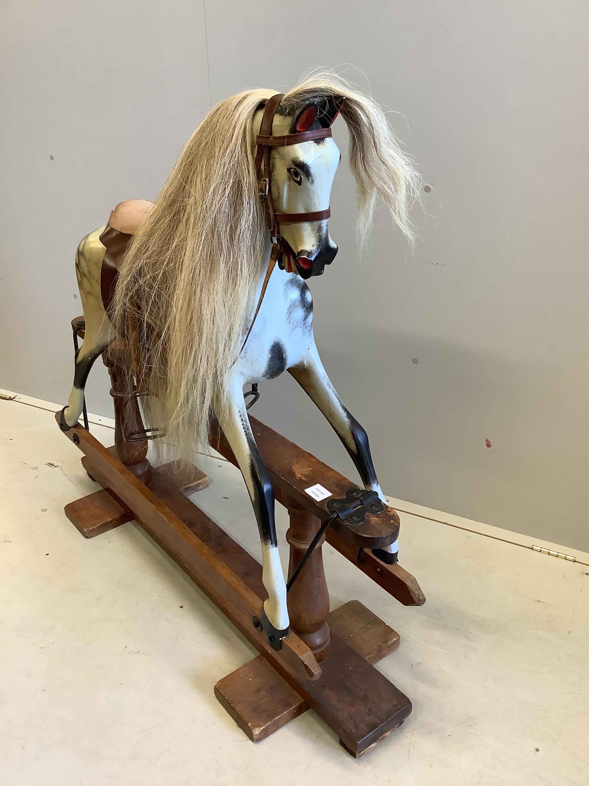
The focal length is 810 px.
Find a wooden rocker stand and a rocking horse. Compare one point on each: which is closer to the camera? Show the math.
Wooden rocker stand: at (238, 585), depth ≈ 143.2 cm
Rocking horse: at (197, 366), depth ≈ 125.3 cm
Compare the depths: 125.3 < 143.2
Closer: rocking horse
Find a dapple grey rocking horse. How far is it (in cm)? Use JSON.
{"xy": [241, 278], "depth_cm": 121.9}
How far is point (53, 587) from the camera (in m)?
1.725
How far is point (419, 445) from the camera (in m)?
1.906
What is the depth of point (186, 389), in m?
1.283
